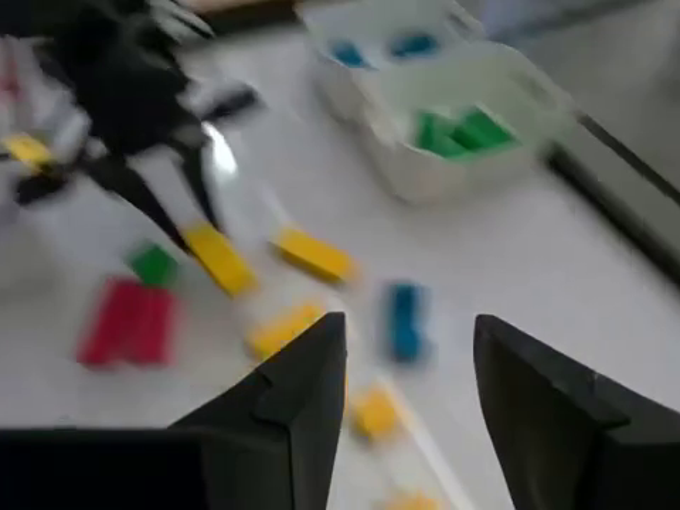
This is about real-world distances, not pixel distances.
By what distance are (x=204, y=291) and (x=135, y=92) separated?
7.07 inches

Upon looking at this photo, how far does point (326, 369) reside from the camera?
0.08 metres

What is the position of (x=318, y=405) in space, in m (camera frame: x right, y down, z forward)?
(-0.003, 0.024, 0.073)

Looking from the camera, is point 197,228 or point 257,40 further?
point 257,40

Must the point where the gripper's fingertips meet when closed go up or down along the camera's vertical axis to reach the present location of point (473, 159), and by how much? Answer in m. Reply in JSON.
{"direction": "up", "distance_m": 0.112}

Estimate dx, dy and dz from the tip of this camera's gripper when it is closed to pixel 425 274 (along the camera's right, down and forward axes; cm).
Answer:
(6.4, 0.0, 32.4)

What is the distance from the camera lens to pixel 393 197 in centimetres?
48.7

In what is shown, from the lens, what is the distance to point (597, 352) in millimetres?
387

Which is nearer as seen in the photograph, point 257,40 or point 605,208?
point 605,208

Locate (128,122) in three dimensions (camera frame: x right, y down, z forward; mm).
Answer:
(-143, -90, 319)

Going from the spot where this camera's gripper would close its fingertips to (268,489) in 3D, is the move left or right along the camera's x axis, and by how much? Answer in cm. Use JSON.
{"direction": "left", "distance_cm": 2.6}

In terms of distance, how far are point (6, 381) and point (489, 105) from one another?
0.57m

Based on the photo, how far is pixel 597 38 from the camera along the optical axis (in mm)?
2293

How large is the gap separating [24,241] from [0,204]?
0.12m

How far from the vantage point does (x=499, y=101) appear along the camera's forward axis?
560mm

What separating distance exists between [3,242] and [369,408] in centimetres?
31.1

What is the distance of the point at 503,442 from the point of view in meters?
0.09

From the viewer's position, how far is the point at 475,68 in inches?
21.19

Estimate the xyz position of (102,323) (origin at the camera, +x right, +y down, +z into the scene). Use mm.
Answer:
(-192, 56, 384)

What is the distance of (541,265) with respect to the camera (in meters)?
0.44

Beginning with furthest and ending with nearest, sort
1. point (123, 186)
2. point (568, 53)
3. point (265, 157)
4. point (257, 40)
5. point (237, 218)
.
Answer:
1. point (568, 53)
2. point (257, 40)
3. point (265, 157)
4. point (237, 218)
5. point (123, 186)

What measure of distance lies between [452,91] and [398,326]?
1.052ft

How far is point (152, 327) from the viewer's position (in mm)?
382

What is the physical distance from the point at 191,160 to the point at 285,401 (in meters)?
0.33

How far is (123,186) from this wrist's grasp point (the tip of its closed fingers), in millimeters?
290

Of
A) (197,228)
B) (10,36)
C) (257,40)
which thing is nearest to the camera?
(10,36)
